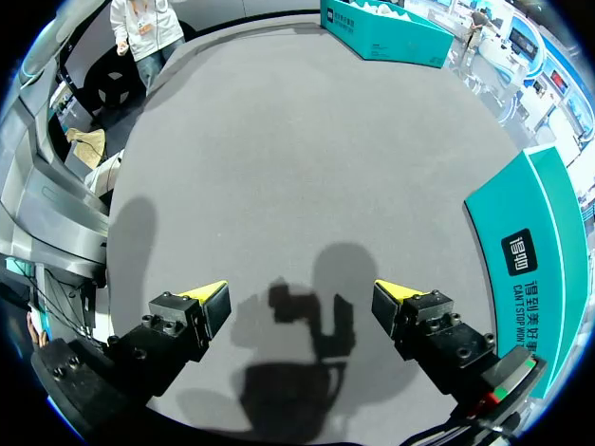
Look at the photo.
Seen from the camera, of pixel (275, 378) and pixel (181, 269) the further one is pixel (181, 269).
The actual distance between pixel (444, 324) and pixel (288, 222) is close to 20.0 centimetres.
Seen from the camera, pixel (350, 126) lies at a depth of 28.4 centimetres.
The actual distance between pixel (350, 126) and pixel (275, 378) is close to 36.5 centimetres.
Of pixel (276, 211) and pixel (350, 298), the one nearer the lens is pixel (350, 298).
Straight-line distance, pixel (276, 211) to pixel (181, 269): 14.9 centimetres.
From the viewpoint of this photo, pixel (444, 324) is 5.7 centimetres away.
